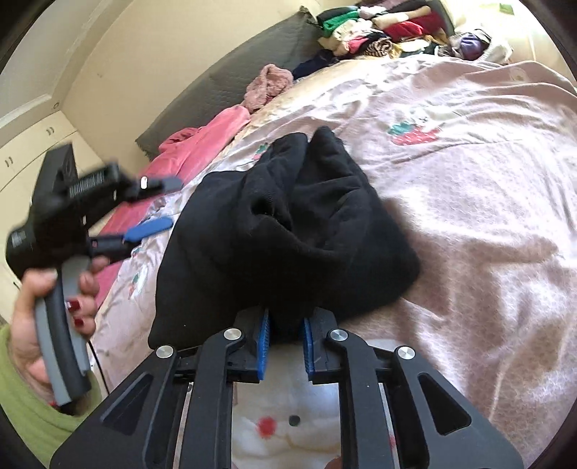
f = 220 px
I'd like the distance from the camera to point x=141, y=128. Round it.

Close to 189 centimetres.

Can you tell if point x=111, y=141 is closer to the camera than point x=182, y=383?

no

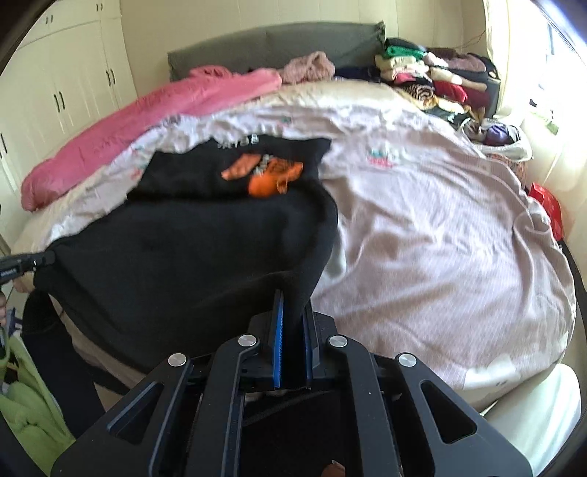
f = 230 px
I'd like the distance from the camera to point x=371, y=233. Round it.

Close to 23 centimetres.

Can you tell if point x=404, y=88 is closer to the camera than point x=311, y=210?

no

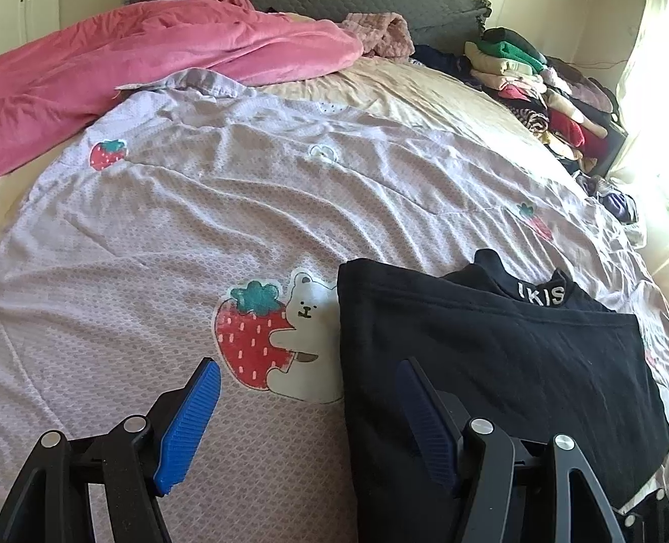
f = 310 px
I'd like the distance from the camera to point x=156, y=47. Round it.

Close to 40 centimetres.

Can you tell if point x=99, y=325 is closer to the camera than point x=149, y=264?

yes

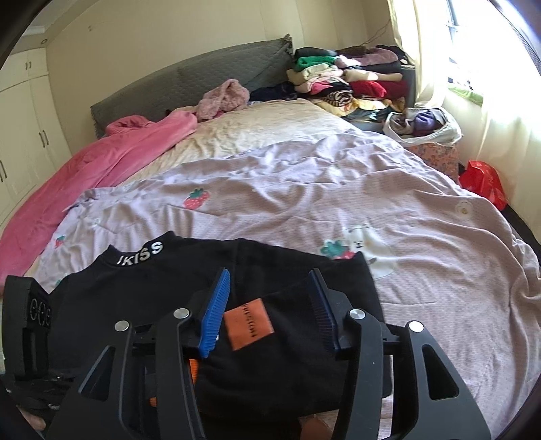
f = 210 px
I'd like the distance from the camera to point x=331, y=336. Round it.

Close to 7 centimetres.

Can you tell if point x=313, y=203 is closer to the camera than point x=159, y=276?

no

